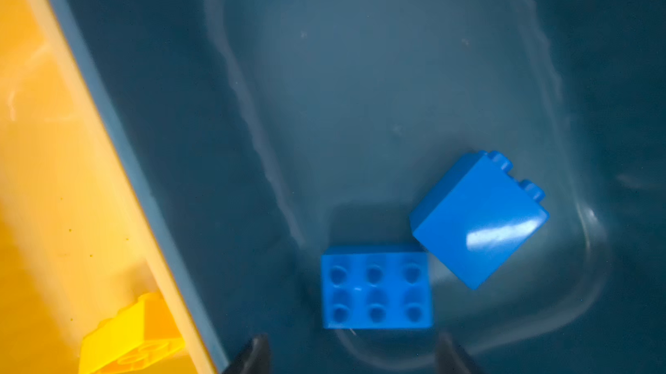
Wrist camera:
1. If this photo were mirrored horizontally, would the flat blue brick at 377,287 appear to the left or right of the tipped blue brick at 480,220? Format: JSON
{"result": "right"}
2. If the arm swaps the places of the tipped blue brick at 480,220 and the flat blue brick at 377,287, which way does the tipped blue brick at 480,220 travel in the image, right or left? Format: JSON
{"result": "left"}
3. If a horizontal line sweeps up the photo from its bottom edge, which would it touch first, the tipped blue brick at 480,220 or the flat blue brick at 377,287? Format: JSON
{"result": "the flat blue brick"}
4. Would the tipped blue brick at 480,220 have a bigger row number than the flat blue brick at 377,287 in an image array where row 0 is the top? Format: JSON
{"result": "no"}
